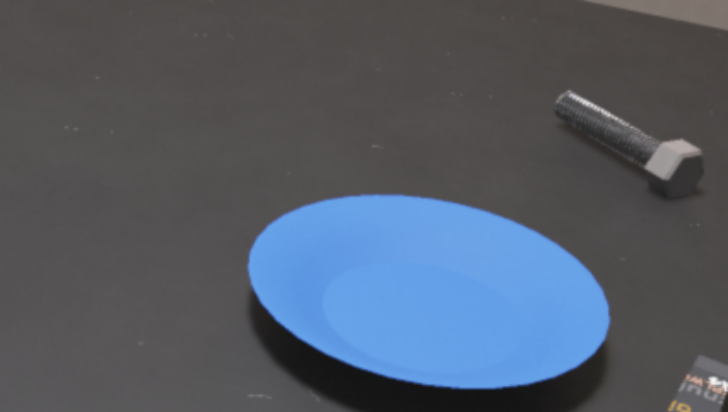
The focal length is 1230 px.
farther from camera: the bolt at column 655, row 159 than the plate at column 428, row 291? Yes or no?
Yes
what's the real distance the plate at column 428, row 291 to the bolt at column 655, row 159
Tell me briefly.
I get 21.3 cm.
Is the surface at column 580, row 207 at less than 160 cm from the camera? Yes or no?
Yes
closest to cam between the surface at column 274, row 346 and the surface at column 638, row 72? Tell me briefly.
Pretty sure it's the surface at column 274, row 346.
How far is the surface at column 559, row 351 from me, looking through this camera? Tell me briefly.
The camera is 55.9 cm from the surface at column 559, row 351.
